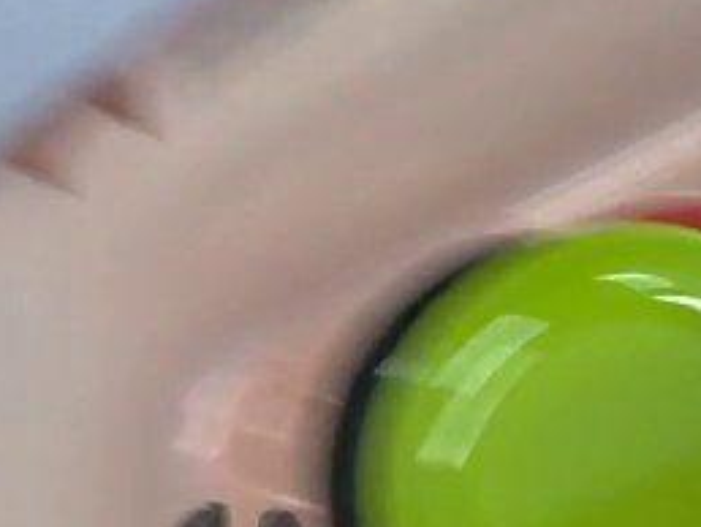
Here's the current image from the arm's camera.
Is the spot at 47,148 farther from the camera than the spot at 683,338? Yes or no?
Yes

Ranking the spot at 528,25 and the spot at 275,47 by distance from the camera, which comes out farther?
The spot at 275,47

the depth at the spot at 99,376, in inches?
Around 21.1 in

